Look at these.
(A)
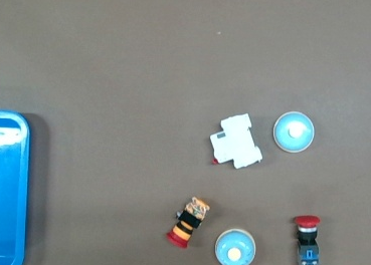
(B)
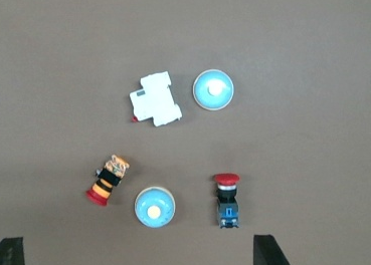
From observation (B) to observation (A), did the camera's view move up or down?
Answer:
Up
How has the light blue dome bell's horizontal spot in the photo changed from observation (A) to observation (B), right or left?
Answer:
Left
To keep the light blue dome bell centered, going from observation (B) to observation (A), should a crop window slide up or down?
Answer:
Down
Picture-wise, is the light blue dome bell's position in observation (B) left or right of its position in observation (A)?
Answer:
Left
